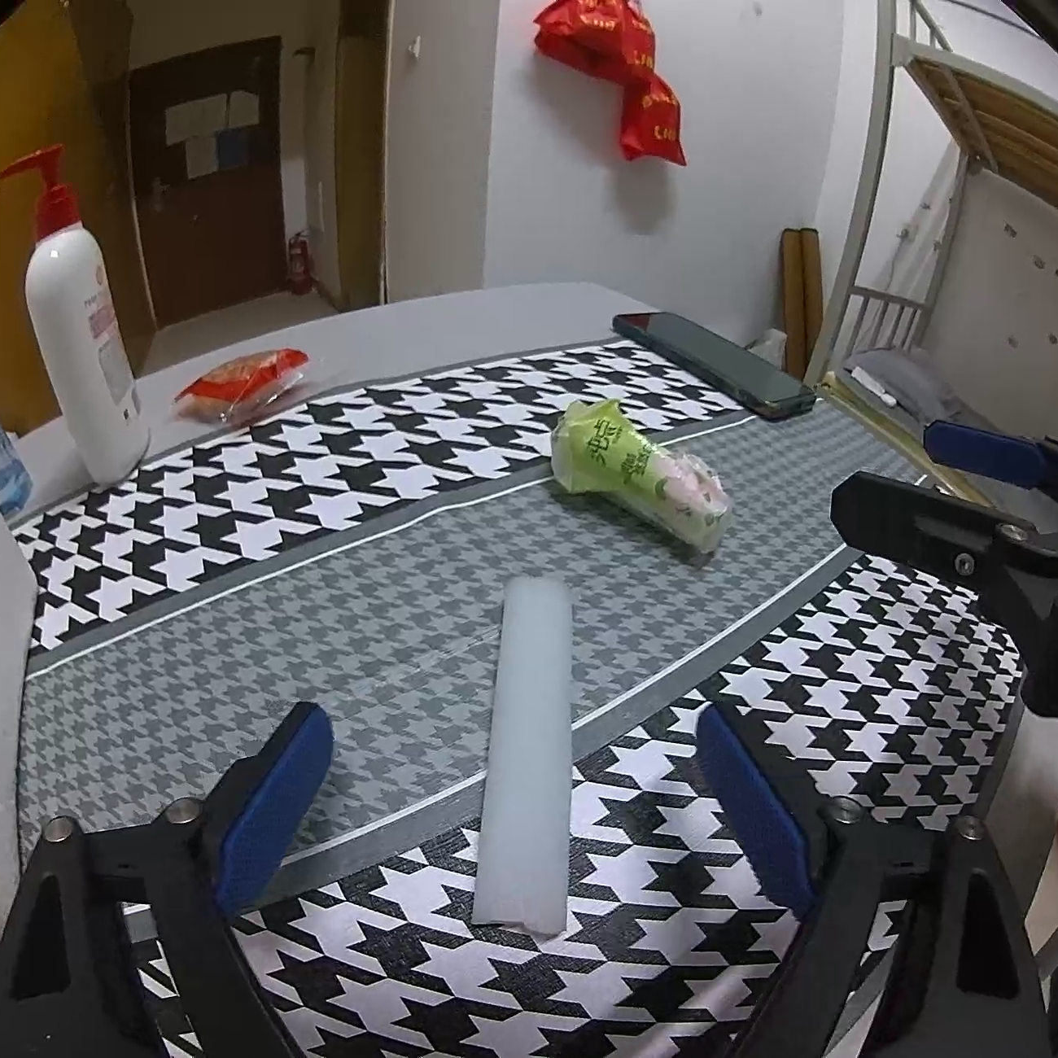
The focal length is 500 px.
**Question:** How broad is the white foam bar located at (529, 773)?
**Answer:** 0.9 in.

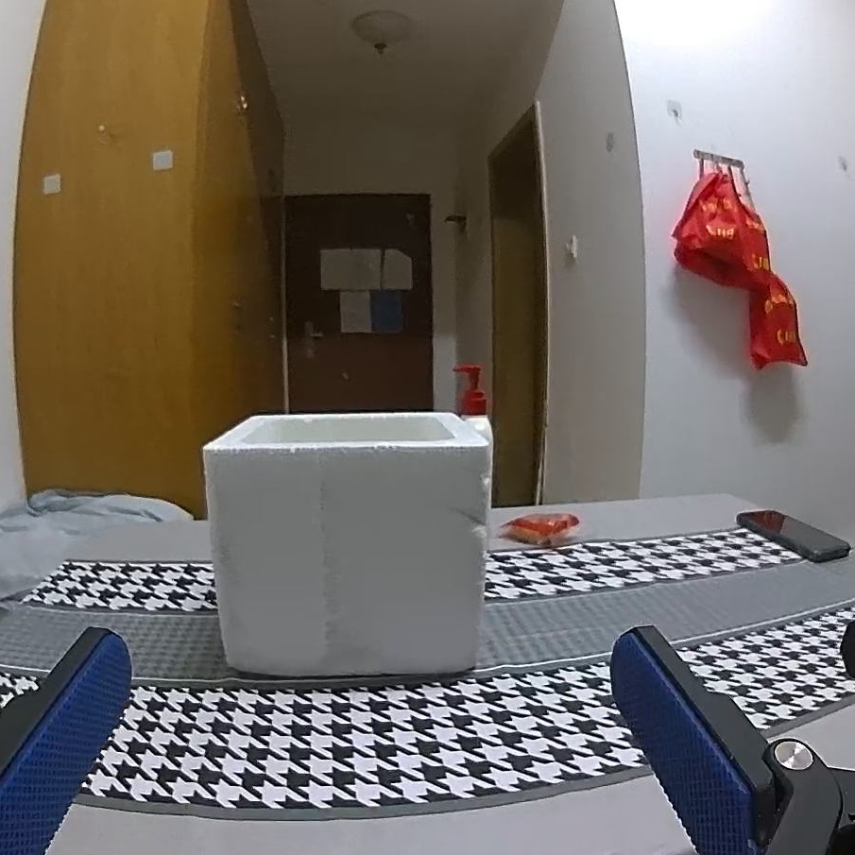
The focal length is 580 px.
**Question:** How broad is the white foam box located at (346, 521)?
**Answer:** 6.9 in.

